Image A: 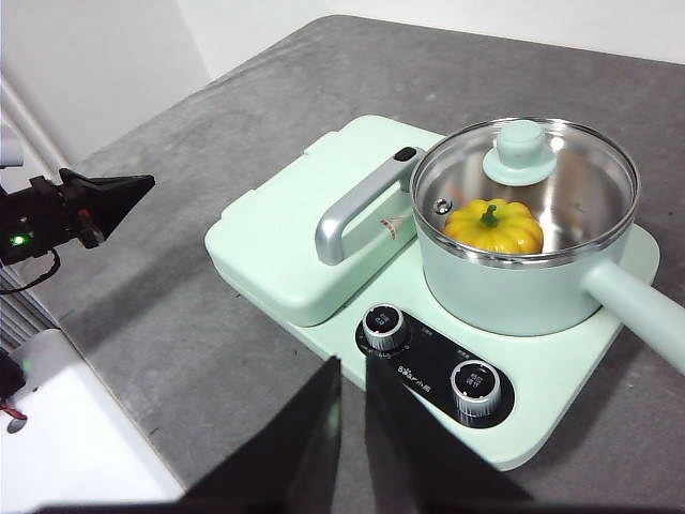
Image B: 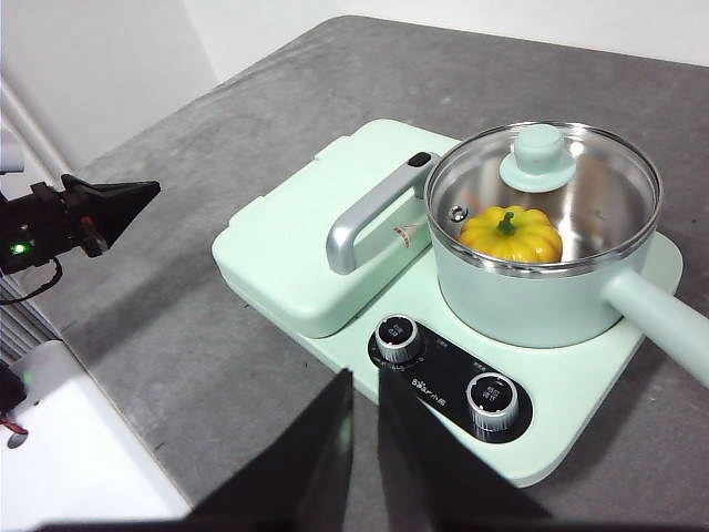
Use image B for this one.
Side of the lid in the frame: right.
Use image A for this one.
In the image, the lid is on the right.
